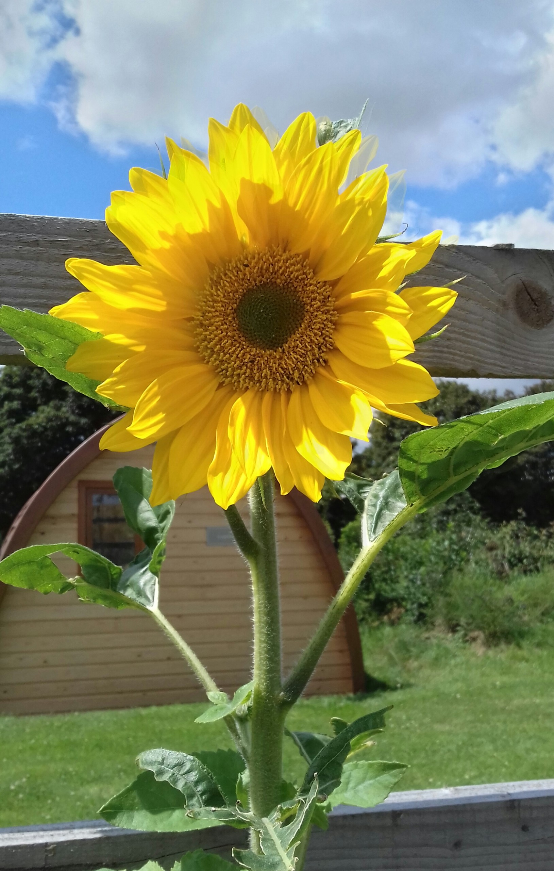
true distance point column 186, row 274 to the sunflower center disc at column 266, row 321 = 4.7 cm
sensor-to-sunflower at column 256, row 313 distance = 55.3 cm
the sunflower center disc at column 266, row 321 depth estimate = 55.0 cm
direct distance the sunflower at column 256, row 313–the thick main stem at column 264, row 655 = 17.5 cm
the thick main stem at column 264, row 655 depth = 55.1 cm
